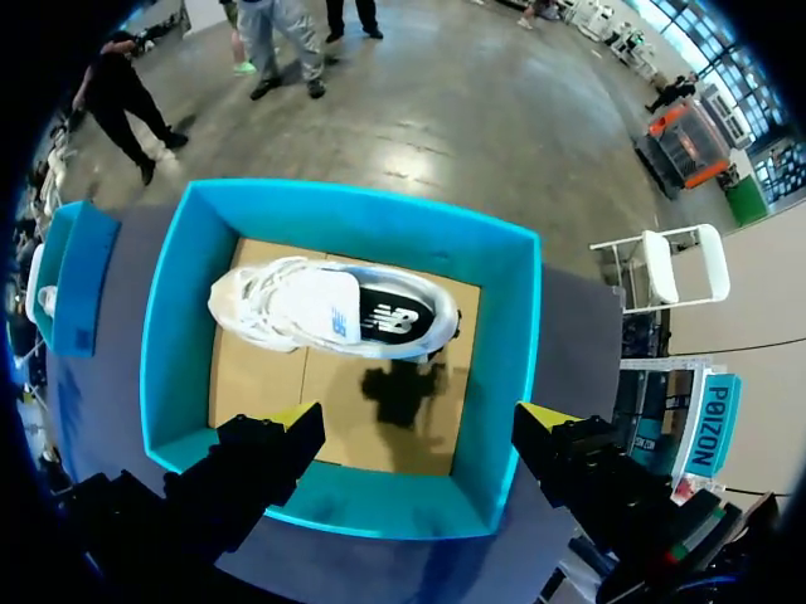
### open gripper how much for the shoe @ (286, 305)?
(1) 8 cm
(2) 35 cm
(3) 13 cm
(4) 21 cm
1

